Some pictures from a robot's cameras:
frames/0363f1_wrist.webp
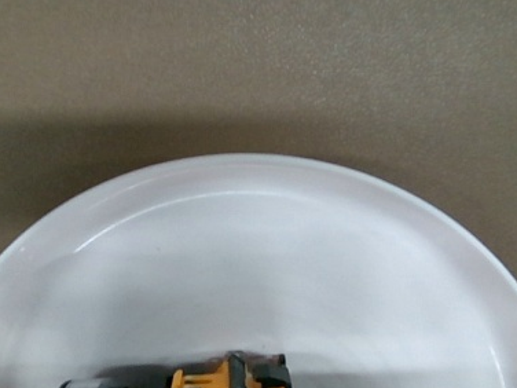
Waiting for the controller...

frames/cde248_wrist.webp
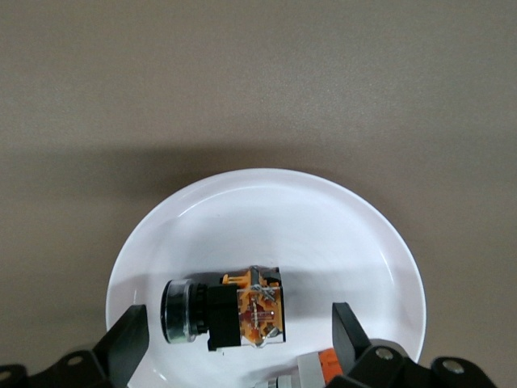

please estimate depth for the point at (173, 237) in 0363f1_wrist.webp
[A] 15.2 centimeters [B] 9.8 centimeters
[A]

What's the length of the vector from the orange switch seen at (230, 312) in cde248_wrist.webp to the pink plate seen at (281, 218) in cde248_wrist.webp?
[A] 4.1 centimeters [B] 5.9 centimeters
[B]

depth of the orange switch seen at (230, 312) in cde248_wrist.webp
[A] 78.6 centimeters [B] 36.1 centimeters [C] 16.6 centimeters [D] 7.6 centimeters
[C]

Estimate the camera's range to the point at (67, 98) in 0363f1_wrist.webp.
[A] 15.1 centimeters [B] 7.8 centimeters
[A]

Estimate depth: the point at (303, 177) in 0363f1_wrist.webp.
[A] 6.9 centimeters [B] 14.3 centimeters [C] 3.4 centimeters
[B]

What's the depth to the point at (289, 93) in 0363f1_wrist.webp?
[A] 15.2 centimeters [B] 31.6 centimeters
[A]

